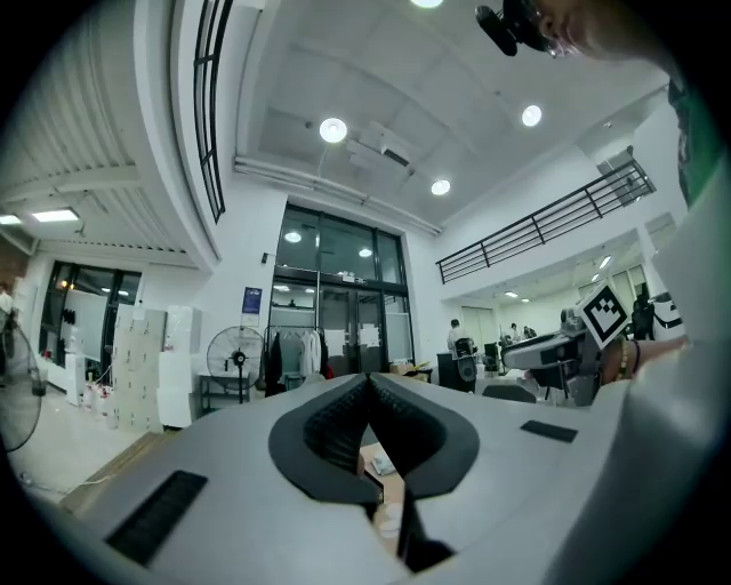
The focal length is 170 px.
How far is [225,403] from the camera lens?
6.339ft

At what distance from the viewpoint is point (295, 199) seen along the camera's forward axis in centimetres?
381.0

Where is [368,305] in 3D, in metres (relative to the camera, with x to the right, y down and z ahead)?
(0.055, 0.367, 4.293)

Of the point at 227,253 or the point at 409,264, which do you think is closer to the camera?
the point at 227,253

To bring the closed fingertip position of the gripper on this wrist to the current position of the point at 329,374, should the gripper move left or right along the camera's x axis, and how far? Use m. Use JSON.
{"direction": "left", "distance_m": 0.653}

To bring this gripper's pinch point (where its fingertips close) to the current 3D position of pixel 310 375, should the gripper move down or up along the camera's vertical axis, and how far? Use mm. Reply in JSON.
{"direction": "down", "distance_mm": 1272}

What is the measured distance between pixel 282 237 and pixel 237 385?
123.00 inches

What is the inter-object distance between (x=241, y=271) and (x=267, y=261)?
523 mm

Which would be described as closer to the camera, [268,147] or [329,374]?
[329,374]

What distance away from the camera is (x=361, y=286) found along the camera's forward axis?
424.5 cm

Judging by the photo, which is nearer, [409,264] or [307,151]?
[307,151]

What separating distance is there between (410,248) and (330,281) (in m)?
2.84

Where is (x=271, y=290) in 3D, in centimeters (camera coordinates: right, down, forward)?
(-171.9, -0.3, 291.2)

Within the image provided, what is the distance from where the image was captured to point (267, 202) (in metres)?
3.29

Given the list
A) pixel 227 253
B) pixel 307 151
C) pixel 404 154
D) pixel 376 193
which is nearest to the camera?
pixel 227 253

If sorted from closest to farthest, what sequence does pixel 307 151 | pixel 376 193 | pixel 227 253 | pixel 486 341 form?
pixel 227 253 → pixel 307 151 → pixel 376 193 → pixel 486 341

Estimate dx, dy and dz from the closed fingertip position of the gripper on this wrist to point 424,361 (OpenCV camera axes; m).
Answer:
(1.533, 1.824, 4.167)

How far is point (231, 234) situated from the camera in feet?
8.93

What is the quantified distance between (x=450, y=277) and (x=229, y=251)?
5912mm

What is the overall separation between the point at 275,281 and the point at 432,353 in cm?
434.9

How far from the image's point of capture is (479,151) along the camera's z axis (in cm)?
344.0

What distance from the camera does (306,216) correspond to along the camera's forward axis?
414.5cm

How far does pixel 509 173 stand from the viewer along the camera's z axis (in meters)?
3.74

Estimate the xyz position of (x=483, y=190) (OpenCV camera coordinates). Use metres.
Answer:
(3.829, -3.289, 4.538)

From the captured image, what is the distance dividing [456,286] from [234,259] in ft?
18.82

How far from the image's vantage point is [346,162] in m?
4.03

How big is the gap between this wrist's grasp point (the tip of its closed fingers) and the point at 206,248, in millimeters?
3088
